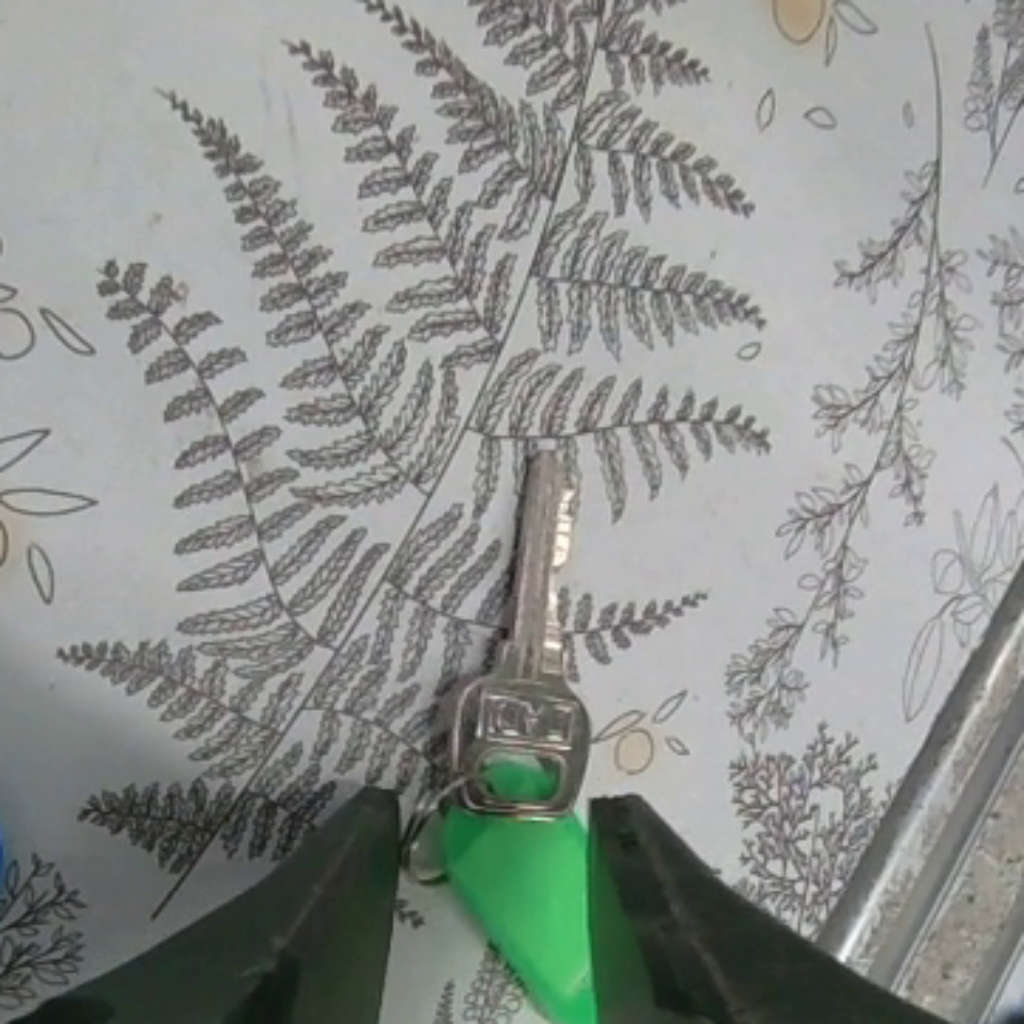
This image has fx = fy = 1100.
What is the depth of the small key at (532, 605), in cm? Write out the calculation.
Actual size: about 5.3 cm
Edges: (514, 816), (547, 450)
Size in pixels = sqrt((547 - 514)^2 + (816 - 450)^2) = 367 px
Depth = focal length * actual size / size in pixels = 1100 * 5.3 / 367 = 15.9 cm
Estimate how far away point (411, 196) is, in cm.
14.7
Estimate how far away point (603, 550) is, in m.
0.168
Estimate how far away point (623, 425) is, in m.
0.167
